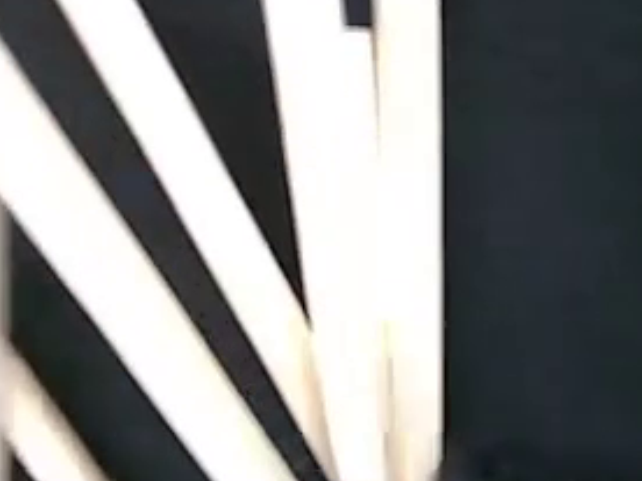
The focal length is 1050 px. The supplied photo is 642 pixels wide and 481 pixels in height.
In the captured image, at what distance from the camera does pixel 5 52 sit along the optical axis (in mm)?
111

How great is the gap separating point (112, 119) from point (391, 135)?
0.093 feet

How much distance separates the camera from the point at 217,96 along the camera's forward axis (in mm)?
111

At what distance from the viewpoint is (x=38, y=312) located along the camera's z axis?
12.0cm

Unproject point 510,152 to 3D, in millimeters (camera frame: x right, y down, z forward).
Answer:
(20, -9, 111)

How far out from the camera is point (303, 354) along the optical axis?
117 millimetres

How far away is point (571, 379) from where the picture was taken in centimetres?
11.9

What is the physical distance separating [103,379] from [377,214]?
0.037 meters

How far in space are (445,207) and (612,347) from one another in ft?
0.084

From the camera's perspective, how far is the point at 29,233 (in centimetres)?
11.7

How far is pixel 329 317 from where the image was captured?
11.3 cm

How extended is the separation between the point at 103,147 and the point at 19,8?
0.015m

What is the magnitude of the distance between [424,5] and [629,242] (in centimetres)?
3.4

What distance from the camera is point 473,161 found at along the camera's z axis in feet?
0.366

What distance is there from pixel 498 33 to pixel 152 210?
0.041m

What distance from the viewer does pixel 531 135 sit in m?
0.110

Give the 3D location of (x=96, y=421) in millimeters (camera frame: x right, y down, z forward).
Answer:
(-26, 21, 124)

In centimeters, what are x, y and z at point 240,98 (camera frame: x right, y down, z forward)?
(-0.8, -1.4, 11.1)
